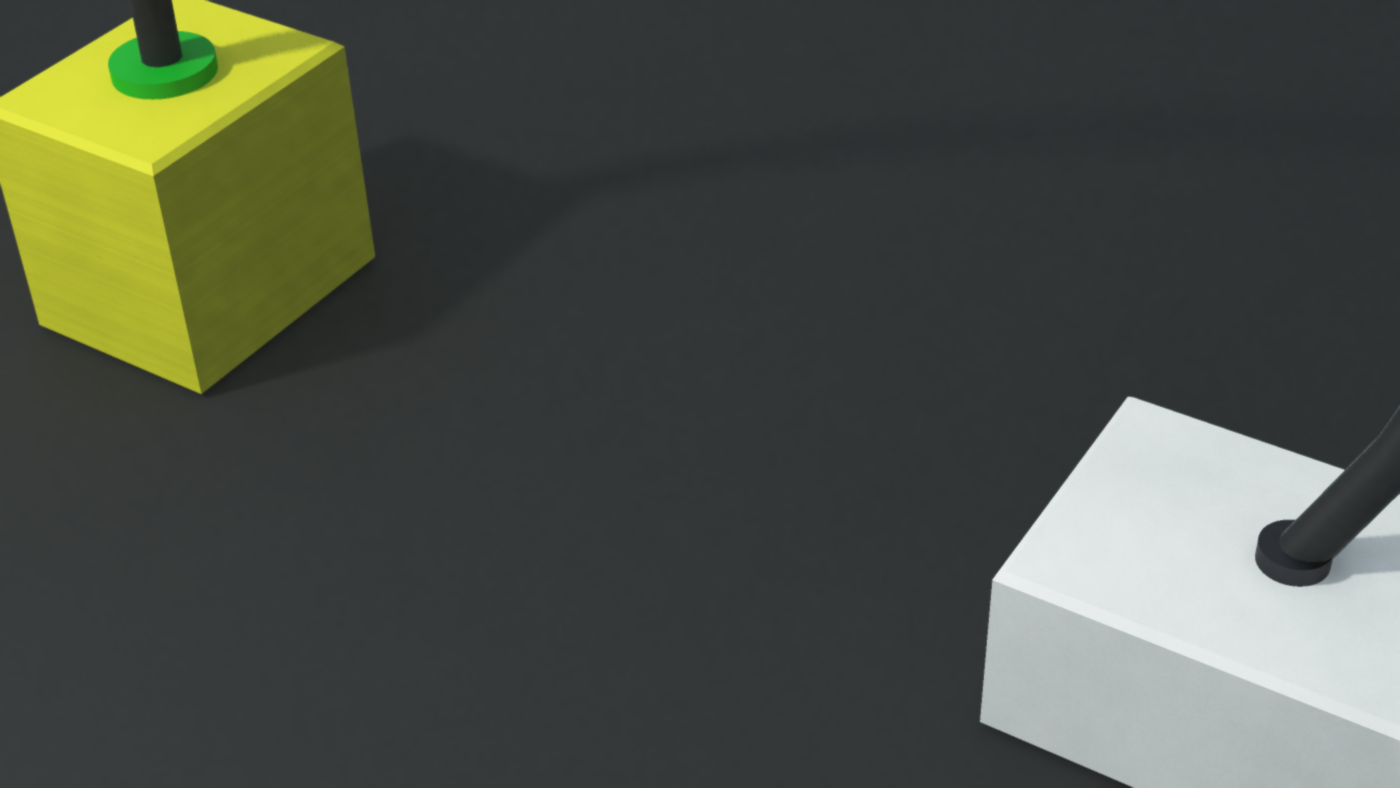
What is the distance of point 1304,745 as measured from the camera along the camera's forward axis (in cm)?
44.9

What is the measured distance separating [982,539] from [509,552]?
0.408 feet

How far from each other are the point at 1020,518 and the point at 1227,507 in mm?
82

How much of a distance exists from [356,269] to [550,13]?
6.78 inches

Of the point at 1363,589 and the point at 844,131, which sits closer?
the point at 1363,589

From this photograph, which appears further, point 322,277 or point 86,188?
point 322,277

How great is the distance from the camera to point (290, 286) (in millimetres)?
627

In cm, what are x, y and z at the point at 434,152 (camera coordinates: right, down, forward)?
(-8.9, -8.1, 70.9)

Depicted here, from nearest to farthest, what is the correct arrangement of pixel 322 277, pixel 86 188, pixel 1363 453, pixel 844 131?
1. pixel 1363 453
2. pixel 86 188
3. pixel 322 277
4. pixel 844 131

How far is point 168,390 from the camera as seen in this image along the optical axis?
612 mm

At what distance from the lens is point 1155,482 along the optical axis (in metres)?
0.495

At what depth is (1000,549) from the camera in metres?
0.552

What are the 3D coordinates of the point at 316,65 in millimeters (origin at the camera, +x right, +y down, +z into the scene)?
(-110, -94, 604)

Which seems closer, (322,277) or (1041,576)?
(1041,576)

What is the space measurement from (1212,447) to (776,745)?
0.126 metres

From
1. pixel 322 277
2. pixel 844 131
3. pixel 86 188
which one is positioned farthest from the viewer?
pixel 844 131

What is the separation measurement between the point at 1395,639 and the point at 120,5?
53.8cm

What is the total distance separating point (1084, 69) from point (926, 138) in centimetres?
7.3

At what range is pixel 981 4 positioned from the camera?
0.779m

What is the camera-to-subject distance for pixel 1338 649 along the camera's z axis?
0.452 meters

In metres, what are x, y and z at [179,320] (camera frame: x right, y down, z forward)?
(-0.146, -0.021, 0.592)

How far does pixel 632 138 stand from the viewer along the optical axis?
713mm

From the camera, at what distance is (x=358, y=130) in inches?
28.37
